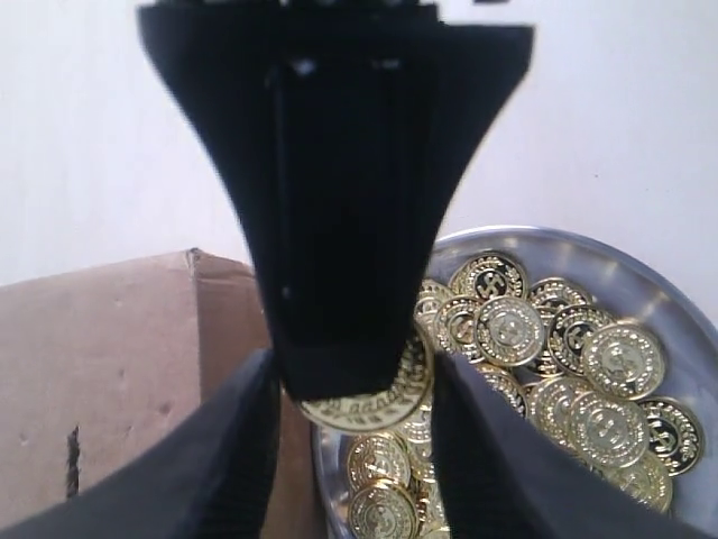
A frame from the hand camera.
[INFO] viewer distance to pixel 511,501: 7 centimeters
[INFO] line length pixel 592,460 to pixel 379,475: 10 centimeters
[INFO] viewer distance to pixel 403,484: 28 centimeters
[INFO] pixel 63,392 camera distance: 24 centimeters
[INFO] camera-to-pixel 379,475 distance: 28 centimeters
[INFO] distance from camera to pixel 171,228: 37 centimeters
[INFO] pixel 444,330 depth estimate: 28 centimeters
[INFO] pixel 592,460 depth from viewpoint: 25 centimeters
